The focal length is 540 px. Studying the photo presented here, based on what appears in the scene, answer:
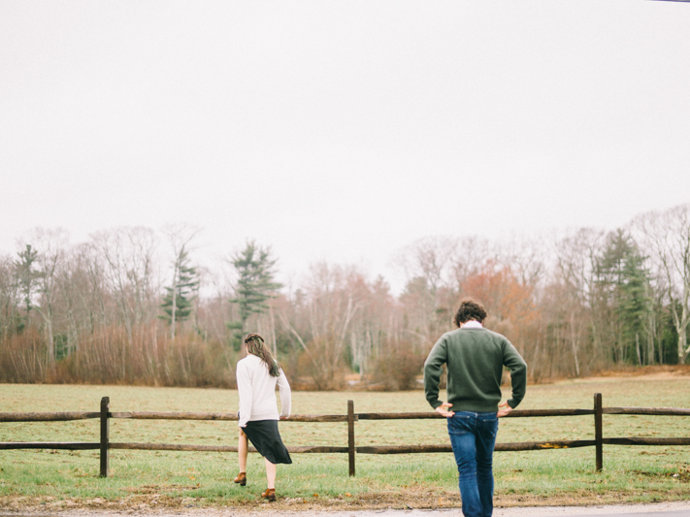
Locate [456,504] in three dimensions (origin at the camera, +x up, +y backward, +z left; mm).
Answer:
(-2770, -6103, -1254)

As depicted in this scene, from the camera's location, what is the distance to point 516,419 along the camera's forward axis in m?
21.9

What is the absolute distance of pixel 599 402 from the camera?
7.90 metres

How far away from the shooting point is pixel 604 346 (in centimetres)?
5602

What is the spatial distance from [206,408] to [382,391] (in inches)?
912

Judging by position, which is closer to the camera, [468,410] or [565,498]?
[468,410]

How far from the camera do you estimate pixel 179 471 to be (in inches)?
329

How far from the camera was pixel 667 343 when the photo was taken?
184 feet

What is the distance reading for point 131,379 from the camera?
151 feet

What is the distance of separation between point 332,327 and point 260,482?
45.6 m

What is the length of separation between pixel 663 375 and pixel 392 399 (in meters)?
21.6

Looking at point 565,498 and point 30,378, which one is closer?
point 565,498

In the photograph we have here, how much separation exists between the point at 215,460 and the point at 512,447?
7.01m

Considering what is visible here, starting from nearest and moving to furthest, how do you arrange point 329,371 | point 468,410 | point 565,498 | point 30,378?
point 468,410 < point 565,498 < point 30,378 < point 329,371

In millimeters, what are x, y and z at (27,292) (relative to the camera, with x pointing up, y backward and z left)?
(-1964, -31543, 18257)

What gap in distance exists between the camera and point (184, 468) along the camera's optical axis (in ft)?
29.5

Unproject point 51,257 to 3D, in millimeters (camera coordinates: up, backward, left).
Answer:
(67, -44668, 23888)

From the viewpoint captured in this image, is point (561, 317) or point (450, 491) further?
point (561, 317)

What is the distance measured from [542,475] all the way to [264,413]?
4.17m

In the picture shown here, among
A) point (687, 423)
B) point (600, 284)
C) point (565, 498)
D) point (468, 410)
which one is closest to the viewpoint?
point (468, 410)

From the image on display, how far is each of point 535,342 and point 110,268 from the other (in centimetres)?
4275

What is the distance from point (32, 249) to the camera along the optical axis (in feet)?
140

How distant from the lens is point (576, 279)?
59.8m
